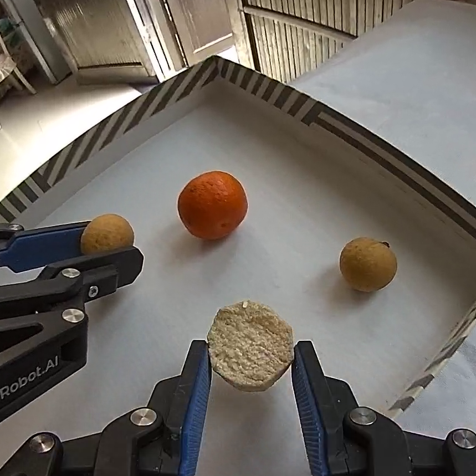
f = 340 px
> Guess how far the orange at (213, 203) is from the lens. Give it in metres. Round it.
Depth: 0.15 m.
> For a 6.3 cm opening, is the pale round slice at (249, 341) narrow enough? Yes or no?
Yes.
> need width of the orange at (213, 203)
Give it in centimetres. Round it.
It's about 3 cm across.
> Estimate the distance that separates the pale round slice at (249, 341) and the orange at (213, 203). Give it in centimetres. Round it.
Straight line: 7 cm.
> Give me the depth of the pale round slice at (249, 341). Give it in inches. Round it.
The pale round slice at (249, 341) sits about 5 in away.
